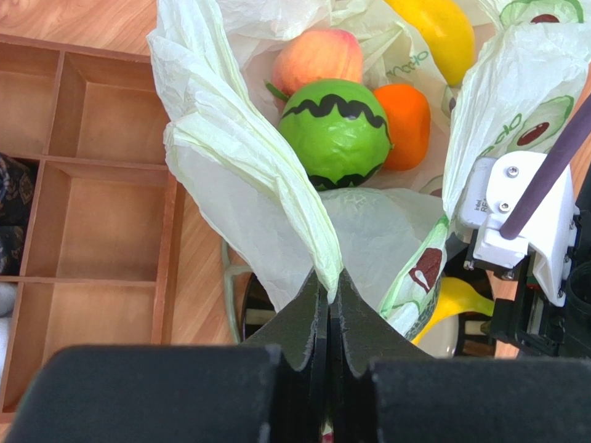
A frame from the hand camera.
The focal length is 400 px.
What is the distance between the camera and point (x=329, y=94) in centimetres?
~26.9 cm
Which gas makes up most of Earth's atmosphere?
Nitrogen.
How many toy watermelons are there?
There is one toy watermelon.
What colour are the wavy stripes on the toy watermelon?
The wavy stripes on it are black.
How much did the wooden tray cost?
The photo doesn't show what the wooden tray cost, so I can't tell.
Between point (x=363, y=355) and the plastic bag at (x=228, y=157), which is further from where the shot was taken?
the plastic bag at (x=228, y=157)
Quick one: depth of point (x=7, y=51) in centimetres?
~31.5 cm
